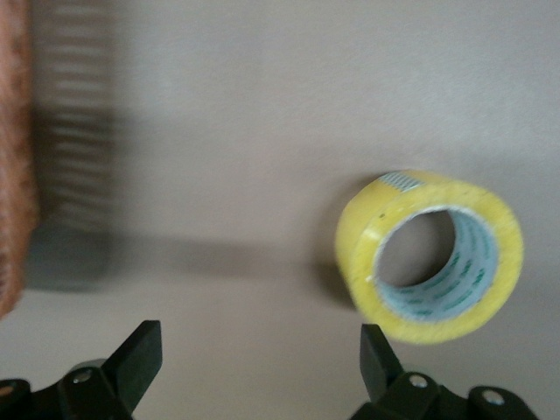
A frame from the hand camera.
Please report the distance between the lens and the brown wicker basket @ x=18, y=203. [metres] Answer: 0.176 metres
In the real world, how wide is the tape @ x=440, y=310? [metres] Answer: 0.117 metres
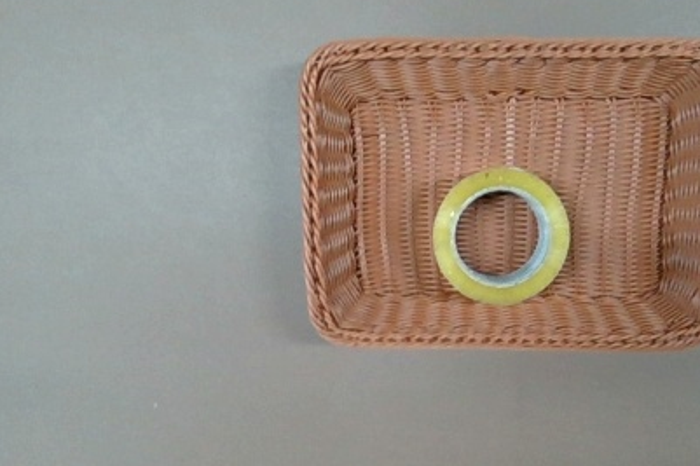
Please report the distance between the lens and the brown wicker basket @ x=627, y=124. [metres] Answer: 0.585 metres
